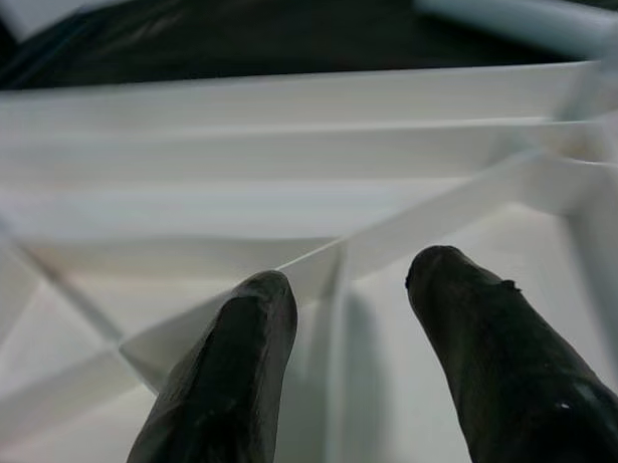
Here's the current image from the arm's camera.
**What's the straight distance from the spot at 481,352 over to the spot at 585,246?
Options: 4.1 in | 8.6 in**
4.1 in

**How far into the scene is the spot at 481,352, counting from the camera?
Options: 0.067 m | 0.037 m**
0.067 m

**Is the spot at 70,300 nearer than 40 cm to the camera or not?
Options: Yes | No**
Yes

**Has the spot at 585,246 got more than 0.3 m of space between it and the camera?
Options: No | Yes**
No

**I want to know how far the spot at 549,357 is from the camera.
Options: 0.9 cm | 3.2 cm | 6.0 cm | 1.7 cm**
6.0 cm

